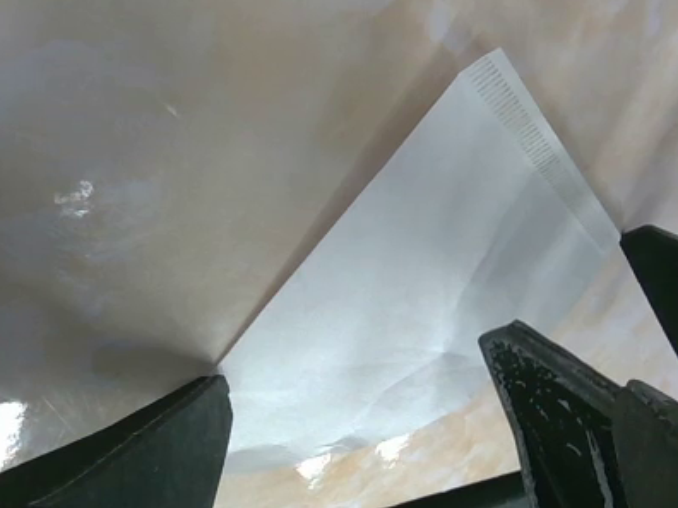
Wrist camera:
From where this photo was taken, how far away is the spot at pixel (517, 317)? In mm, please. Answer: About 216 mm
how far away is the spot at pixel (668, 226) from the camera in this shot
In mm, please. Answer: About 243 mm
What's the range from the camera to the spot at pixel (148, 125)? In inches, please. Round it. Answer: About 4 in
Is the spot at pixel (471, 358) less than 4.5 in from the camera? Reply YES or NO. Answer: NO
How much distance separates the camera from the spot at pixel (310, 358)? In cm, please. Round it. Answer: About 17 cm
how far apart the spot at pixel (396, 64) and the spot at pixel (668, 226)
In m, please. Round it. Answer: About 0.16 m
